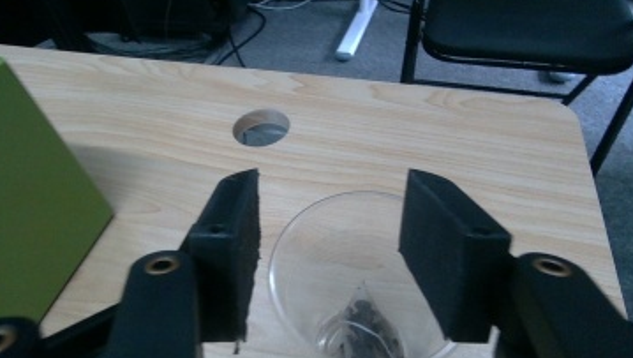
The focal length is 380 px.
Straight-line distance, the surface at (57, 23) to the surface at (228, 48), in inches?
Best guess: 24.7 inches.
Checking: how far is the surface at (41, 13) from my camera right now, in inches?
That's 48.9 inches.
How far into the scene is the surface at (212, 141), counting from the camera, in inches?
It's 12.7 inches away.
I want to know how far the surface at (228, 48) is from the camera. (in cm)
162.4 centimeters, roughly.
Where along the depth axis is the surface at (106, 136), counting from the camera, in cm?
33.5 centimeters.
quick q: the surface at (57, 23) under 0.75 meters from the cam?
no
